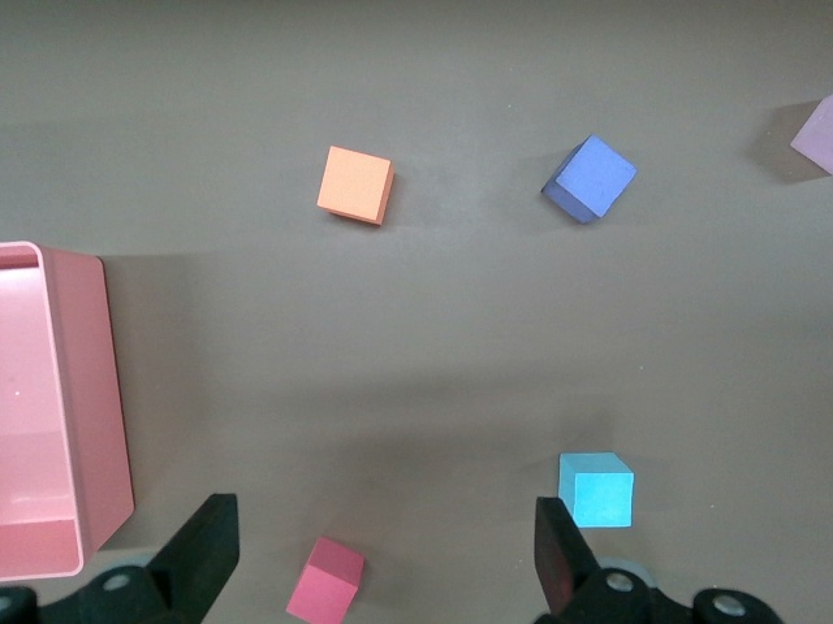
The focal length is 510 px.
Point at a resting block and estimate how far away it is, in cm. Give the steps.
Position in the image: (594, 174)
Opposite edges: (565, 211), (613, 150)
Size in pixels = sqrt((613 - 565)^2 + (211 - 150)^2) = 78 px
Real size: about 7.5 cm
Depth = focal length * real size / size in pixels = 510 * 7.5 / 78 = 49.0 cm
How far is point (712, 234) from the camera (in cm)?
55.4
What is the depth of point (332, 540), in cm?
58.3
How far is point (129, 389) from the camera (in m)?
0.567
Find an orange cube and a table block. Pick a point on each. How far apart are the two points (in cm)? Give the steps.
Orange cube: at (357, 181), depth: about 48.7 cm
Table block: at (328, 584), depth: about 52.6 cm
Gap across the image: about 41.3 cm
Depth gap = 52.6 - 48.7 = 3.9 cm
Total distance = sqrt(gap across the image^2 + depth gap^2) = sqrt(41.3^2 + 3.9^2) = 41.5 cm
